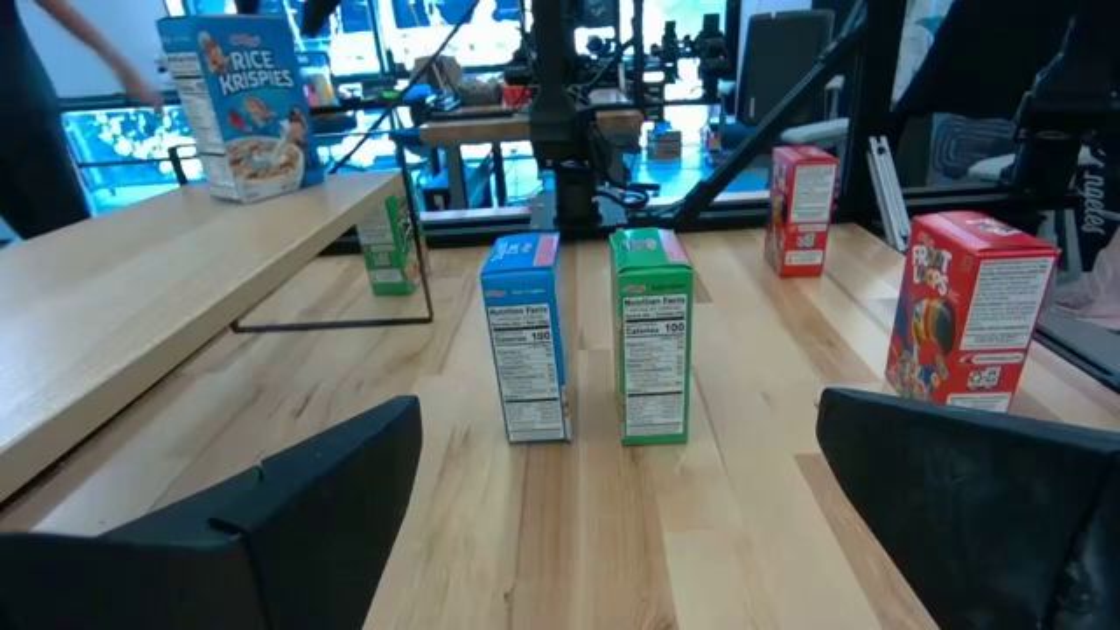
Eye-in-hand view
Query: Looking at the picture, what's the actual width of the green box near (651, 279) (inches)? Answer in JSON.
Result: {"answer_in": 1.7}
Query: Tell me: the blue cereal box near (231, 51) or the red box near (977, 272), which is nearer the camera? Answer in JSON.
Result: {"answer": "red box"}
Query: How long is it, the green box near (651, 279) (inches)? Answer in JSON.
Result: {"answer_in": 5.6}
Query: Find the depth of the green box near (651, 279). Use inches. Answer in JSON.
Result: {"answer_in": 12.8}
